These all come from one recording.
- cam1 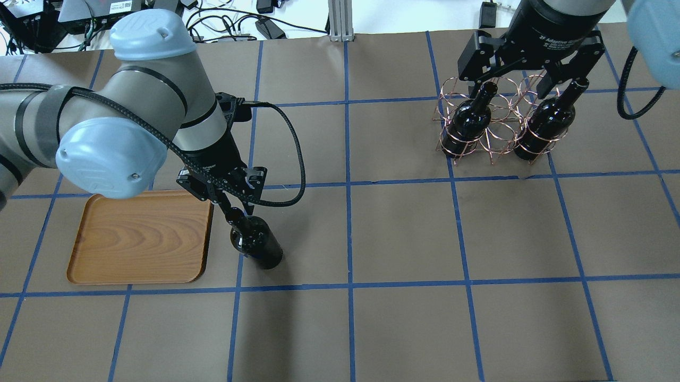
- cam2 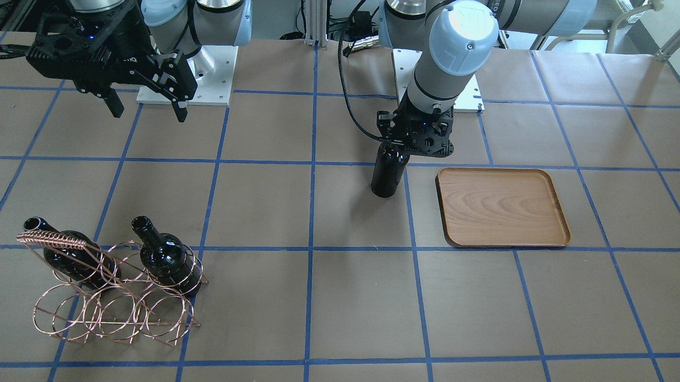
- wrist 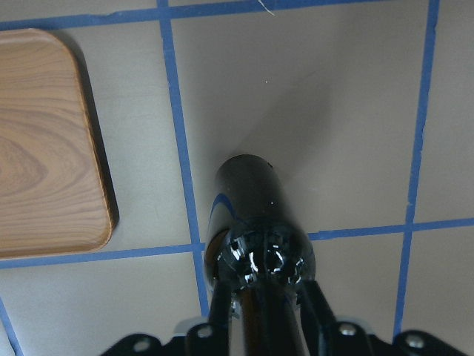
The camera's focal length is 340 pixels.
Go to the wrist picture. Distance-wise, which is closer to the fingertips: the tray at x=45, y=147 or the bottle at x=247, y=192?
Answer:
the bottle
